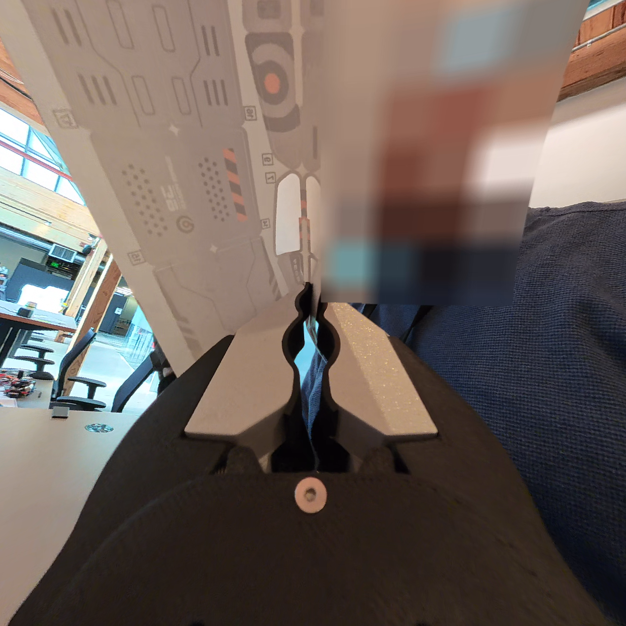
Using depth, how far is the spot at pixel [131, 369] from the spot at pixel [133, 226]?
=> 584.4 cm
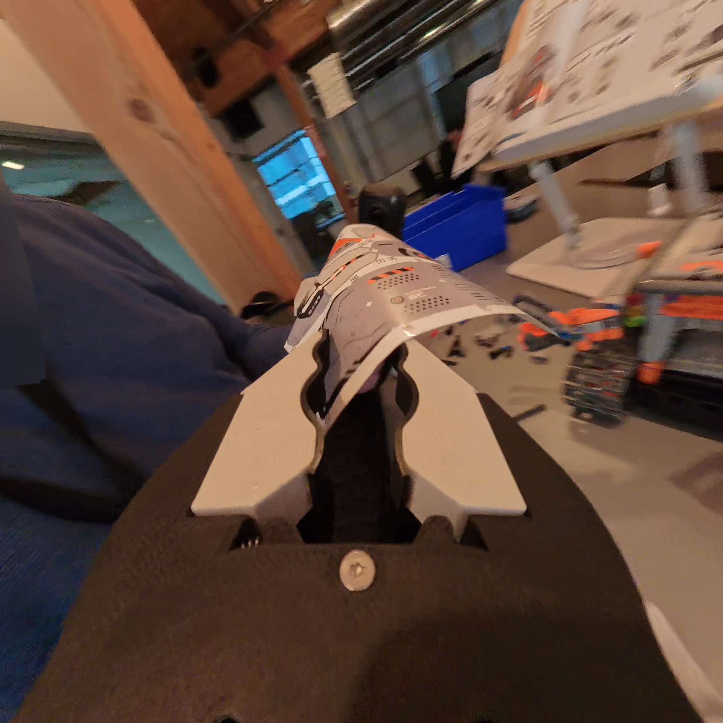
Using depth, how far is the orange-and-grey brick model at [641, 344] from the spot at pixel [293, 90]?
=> 557.1 cm
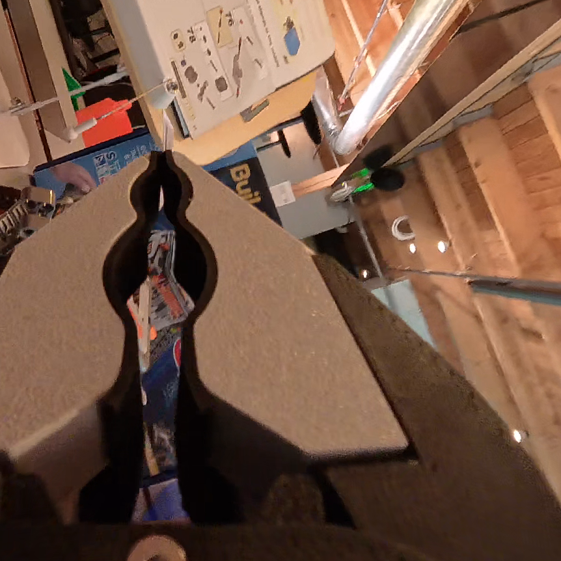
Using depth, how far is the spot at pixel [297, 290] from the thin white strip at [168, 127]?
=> 36.4 cm
